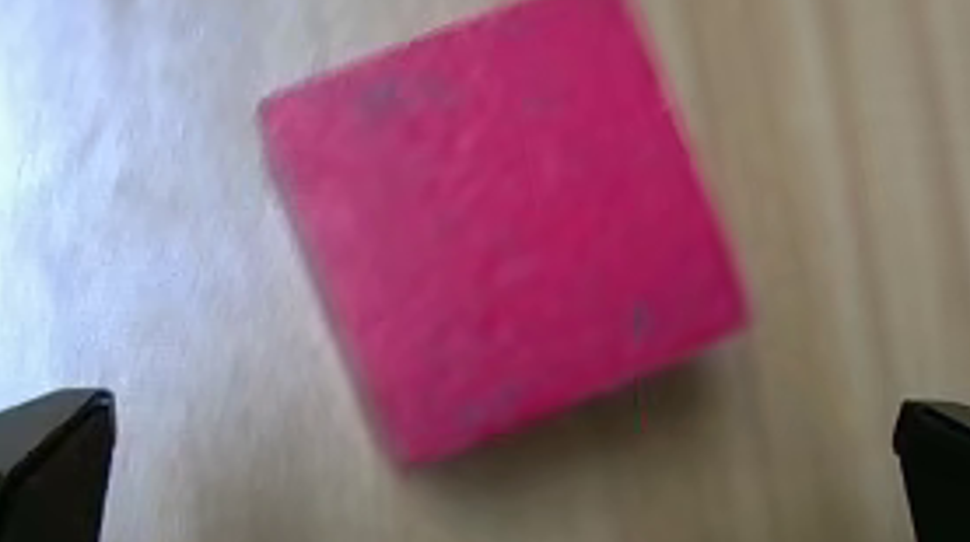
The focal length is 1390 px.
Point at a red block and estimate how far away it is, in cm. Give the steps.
Position in the image: (506, 222)
Edge pixels: (431, 36), (576, 399)
Size in pixels = sqrt((576 - 431)^2 + (399 - 36)^2) = 391 px
Real size ≈ 4.2 cm
Distance = focal length * real size / size in pixels = 1390 * 4.2 / 391 = 14.9 cm
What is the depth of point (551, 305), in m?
0.147
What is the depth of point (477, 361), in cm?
14.6
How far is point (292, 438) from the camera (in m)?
0.180
